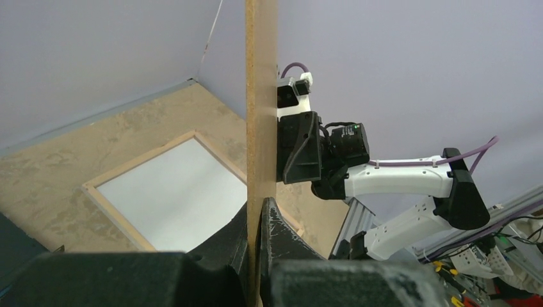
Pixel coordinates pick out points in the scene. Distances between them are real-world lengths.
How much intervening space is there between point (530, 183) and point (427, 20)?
492 millimetres

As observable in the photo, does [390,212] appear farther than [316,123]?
Yes

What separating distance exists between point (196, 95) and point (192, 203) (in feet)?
1.398

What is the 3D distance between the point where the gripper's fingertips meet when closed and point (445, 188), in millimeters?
430

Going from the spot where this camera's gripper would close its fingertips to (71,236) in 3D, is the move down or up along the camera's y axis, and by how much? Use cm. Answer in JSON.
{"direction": "down", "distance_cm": 12.9}

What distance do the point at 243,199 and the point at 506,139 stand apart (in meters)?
0.689

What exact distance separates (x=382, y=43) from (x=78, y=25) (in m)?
0.691

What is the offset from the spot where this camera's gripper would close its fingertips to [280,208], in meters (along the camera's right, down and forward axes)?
(0.023, 0.128, 0.650)

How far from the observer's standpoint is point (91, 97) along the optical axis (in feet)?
2.239

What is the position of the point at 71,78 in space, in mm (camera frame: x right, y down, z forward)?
(-451, -170, 601)

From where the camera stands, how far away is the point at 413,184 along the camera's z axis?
0.471 metres

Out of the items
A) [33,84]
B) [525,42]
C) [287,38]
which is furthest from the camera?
[287,38]

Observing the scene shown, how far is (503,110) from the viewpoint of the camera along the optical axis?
654 mm

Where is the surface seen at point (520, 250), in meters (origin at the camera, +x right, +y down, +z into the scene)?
(0.908, 0.349, 1.009)

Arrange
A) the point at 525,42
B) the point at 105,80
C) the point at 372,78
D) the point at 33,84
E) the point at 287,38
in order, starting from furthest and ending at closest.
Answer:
the point at 287,38
the point at 372,78
the point at 105,80
the point at 525,42
the point at 33,84

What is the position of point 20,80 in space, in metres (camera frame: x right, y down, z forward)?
(-0.485, -0.143, 0.518)

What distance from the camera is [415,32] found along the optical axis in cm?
66.5

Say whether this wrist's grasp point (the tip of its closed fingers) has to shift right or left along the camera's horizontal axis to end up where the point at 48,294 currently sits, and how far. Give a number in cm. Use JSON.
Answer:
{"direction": "left", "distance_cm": 1.7}

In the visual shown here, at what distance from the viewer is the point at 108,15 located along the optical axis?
0.579m

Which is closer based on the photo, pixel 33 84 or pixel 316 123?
pixel 316 123

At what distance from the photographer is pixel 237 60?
0.927 metres

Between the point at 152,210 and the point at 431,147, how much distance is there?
0.749 m

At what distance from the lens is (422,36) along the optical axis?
0.660 m

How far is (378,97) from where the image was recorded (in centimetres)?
77.3

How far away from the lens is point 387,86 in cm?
75.0

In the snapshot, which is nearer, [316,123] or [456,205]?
[316,123]

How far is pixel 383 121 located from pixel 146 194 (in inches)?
26.10
